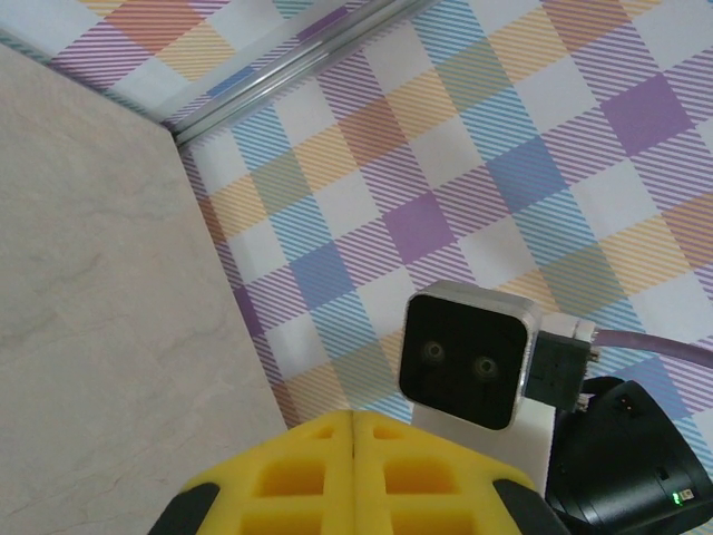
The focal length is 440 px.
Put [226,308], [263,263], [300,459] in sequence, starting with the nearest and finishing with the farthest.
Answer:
[300,459], [226,308], [263,263]

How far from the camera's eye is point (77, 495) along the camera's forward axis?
0.322 meters

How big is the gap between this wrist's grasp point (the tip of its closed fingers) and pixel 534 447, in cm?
9.2

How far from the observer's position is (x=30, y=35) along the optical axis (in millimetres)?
491

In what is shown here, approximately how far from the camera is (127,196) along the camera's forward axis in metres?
0.538

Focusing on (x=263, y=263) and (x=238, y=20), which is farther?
(x=263, y=263)

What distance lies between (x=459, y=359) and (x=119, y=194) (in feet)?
1.661

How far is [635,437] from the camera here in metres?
0.188

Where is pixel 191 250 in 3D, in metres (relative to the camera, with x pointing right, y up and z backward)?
(-0.226, 0.027, -0.621)

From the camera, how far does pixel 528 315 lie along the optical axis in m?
0.140

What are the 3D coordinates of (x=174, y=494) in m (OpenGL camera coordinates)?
(-0.164, -0.210, -0.403)

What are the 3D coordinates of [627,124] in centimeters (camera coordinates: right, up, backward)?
(39.3, 20.5, -61.3)

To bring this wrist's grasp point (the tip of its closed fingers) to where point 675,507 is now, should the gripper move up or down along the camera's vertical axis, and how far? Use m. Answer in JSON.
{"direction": "down", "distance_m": 0.063}

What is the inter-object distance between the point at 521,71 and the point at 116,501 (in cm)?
72.6

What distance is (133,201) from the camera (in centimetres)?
54.7

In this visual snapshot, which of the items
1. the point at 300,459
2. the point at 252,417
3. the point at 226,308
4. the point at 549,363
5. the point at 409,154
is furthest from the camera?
the point at 409,154

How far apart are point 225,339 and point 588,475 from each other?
494mm

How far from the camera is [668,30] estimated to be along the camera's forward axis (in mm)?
604

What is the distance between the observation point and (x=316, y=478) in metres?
0.071

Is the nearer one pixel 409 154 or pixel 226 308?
pixel 226 308

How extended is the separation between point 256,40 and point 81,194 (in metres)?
0.365

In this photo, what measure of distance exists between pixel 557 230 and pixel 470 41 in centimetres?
32.1

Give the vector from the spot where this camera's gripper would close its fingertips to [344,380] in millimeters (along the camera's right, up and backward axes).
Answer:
(-9, -145, -613)

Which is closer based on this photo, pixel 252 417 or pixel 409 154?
pixel 252 417

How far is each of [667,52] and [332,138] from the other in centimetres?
49.5

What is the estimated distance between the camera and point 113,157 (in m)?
0.547

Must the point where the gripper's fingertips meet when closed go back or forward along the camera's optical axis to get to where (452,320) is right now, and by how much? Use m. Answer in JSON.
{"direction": "forward", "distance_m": 0.057}
